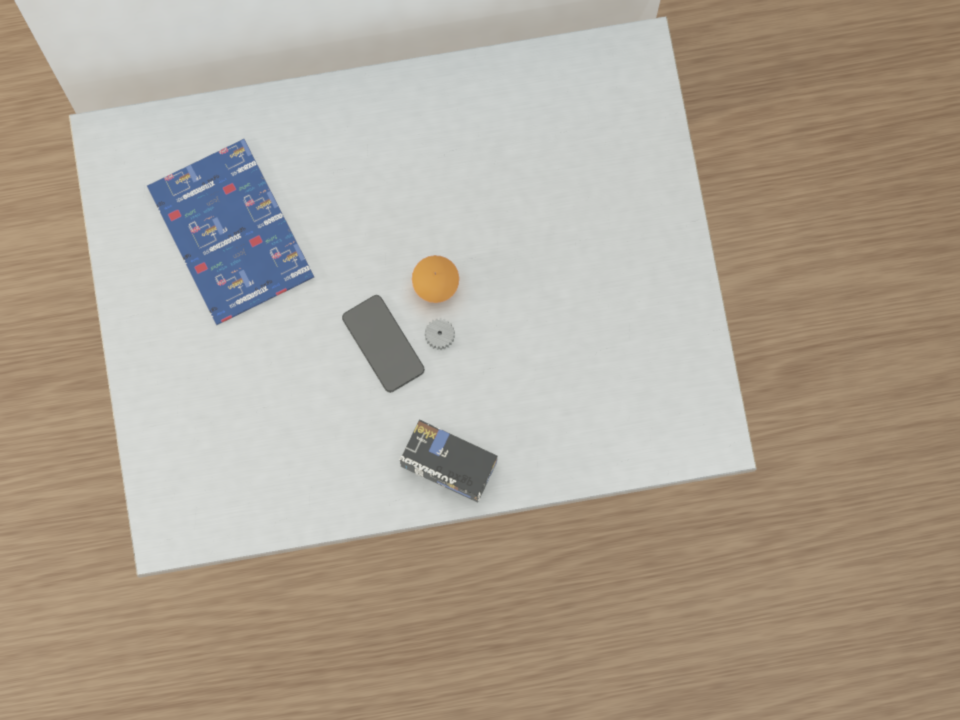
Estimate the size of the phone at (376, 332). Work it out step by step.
Real size ≈ 14.3 cm
Edges: (359, 304), (407, 383)
Apparent size = sqrt((407 - 359)^2 + (383 - 304)^2) = 92 px
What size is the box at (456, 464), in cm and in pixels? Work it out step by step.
Real size ≈ 13.3 cm
Edges: (408, 442), (488, 479)
Apparent size = sqrt((488 - 408)^2 + (479 - 442)^2) = 88 px
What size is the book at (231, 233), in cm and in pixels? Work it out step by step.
Real size ≈ 24.8 cm
Edges: (196, 162), (265, 301)
Apparent size = sqrt((265 - 196)^2 + (301 - 162)^2) = 155 px
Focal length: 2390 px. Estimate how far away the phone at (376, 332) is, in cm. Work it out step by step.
Depth = focal length * real size / apparent size = 2390 * 14.3 / 92 = 371.5 cm
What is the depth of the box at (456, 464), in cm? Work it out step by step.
Depth = focal length * real size / apparent size = 2390 * 13.3 / 88 = 361.2 cm
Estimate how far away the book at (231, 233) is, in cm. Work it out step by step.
Depth = focal length * real size / apparent size = 2390 * 24.8 / 155 = 382.4 cm
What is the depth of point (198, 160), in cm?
371.8
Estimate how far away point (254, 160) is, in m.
3.719
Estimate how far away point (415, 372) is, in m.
3.660
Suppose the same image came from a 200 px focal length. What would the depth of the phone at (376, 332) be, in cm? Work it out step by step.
Depth = focal length * real size / apparent size = 200 * 14.3 / 92 = 31.1 cm
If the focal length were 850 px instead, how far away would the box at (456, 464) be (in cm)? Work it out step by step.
Depth = focal length * real size / apparent size = 850 * 13.3 / 88 = 128.5 cm
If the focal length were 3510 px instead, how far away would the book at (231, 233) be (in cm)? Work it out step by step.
Depth = focal length * real size / apparent size = 3510 * 24.8 / 155 = 561.6 cm
